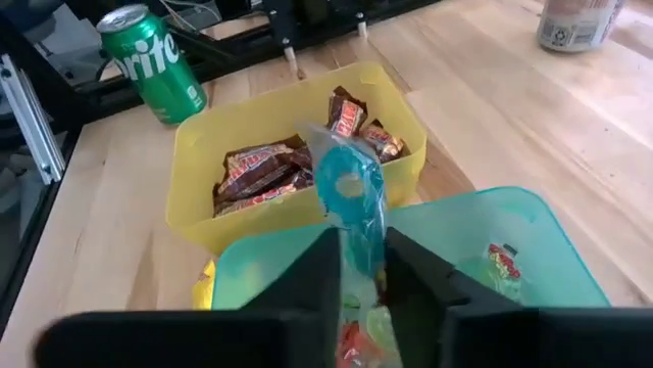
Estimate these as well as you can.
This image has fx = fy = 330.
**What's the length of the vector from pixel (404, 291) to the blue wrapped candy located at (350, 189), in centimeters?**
3.4 centimeters

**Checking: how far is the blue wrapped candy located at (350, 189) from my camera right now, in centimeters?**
10.0 centimeters

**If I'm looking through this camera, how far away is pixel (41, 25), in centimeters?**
225.9 centimeters

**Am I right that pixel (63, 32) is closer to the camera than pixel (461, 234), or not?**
No

